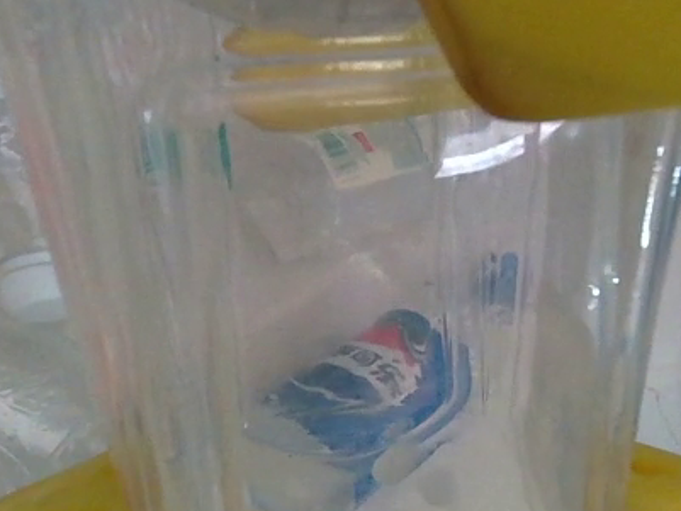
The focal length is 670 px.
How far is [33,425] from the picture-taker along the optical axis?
0.217 metres

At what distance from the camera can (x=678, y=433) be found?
441 millimetres

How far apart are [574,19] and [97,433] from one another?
0.723 ft

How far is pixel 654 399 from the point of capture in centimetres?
44.2

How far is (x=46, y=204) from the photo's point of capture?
0.246 m

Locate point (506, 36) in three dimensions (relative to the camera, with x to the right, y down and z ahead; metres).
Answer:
(0.010, -0.013, 0.038)

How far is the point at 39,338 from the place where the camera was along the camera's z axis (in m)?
0.233

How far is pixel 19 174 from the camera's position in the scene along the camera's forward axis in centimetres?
24.7

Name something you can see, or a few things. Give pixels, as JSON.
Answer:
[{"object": "clear square-sided bottle", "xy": [347, 326]}]

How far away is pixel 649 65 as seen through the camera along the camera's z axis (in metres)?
0.035

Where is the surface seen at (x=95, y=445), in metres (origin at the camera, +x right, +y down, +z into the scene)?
(-0.079, 0.061, 0.223)

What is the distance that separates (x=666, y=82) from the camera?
0.117 ft
